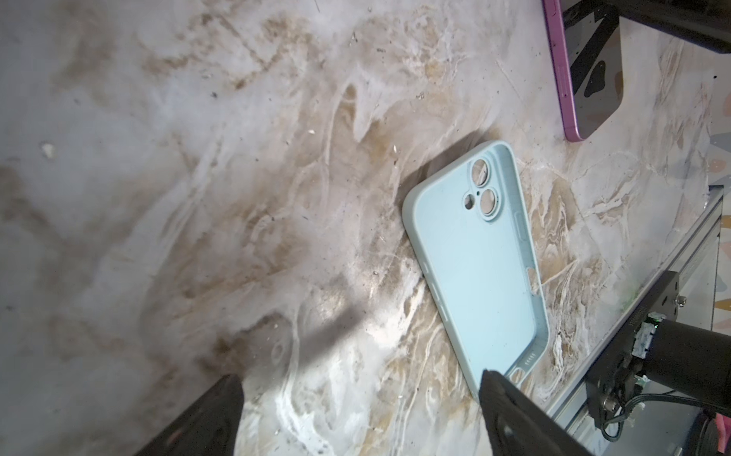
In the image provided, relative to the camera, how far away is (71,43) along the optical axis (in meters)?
0.074

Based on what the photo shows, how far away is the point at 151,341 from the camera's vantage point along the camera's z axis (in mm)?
86

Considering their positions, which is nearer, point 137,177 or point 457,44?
point 137,177

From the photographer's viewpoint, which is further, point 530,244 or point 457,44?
point 530,244

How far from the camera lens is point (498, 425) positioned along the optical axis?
7.9cm

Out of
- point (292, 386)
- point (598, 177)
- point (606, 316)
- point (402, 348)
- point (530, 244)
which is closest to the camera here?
point (292, 386)

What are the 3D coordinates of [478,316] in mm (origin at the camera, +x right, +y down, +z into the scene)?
(71, 52, 162)

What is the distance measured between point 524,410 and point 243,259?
10.0 cm

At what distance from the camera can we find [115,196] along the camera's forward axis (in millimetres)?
80

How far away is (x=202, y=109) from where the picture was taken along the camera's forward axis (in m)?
0.089

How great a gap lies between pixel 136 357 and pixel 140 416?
0.020 m

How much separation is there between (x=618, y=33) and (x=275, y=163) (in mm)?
258

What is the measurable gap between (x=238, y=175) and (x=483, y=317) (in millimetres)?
156

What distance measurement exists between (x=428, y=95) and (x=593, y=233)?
19.8 centimetres

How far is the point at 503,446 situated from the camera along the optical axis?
0.078m

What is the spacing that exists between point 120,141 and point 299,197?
5.6 centimetres

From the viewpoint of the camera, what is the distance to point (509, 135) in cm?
16.4

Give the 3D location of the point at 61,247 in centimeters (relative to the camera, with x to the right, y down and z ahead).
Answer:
(-8.8, 0.5, 7.5)

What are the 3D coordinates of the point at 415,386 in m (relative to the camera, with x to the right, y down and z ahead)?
(0.028, 0.084, 0.144)

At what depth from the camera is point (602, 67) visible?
19.2 cm

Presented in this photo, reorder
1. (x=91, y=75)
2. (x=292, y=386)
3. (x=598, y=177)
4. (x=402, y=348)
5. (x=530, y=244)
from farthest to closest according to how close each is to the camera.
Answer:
(x=598, y=177)
(x=530, y=244)
(x=402, y=348)
(x=292, y=386)
(x=91, y=75)

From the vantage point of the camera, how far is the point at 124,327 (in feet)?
0.270

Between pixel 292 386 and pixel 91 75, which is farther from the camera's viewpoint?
pixel 292 386
